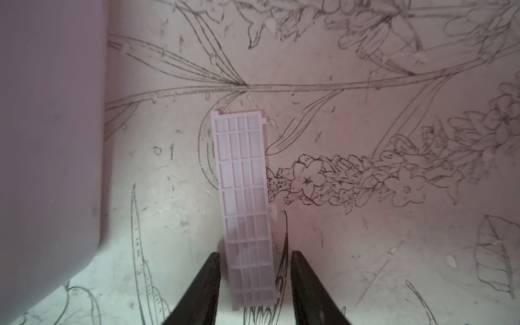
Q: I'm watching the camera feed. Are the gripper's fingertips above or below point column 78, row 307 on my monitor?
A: Above.
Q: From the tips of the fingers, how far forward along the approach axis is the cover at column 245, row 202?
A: Roughly 0.013 m.
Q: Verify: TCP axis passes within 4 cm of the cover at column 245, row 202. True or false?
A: True.
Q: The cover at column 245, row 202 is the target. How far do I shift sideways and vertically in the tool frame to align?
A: Left by 0.006 m, up by 0.026 m.
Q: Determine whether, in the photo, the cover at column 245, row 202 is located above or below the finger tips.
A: Above.
